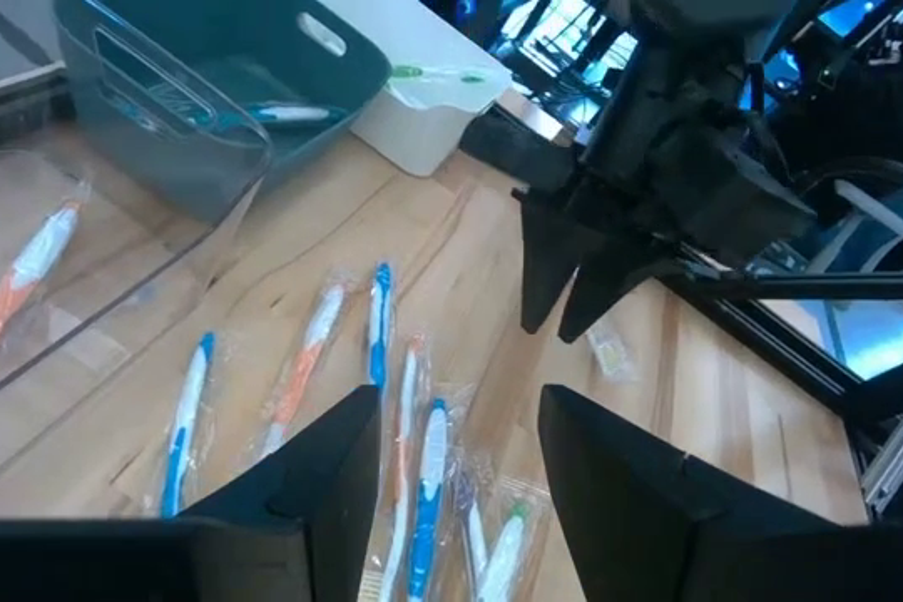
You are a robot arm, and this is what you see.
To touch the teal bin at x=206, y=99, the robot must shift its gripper 12 cm left, 6 cm up and 19 cm forward.
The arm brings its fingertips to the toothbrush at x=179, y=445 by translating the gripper 12 cm left, 9 cm down and 12 cm forward.
